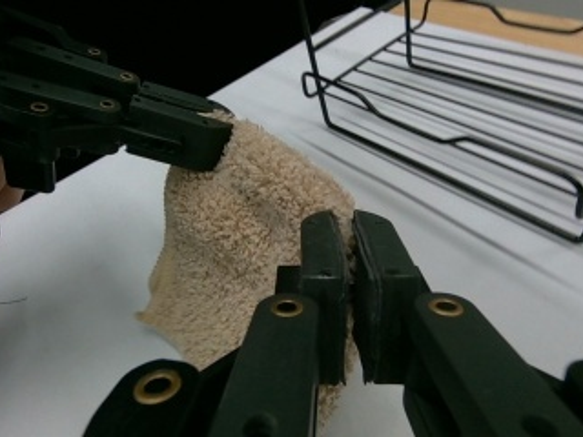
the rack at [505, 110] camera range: 284 millimeters.
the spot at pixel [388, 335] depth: 76 millimeters.
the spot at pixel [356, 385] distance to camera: 182 millimeters.
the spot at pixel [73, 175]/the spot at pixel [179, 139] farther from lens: The spot at pixel [73, 175].
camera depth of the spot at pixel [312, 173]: 139 millimeters.
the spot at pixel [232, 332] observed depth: 175 millimeters.
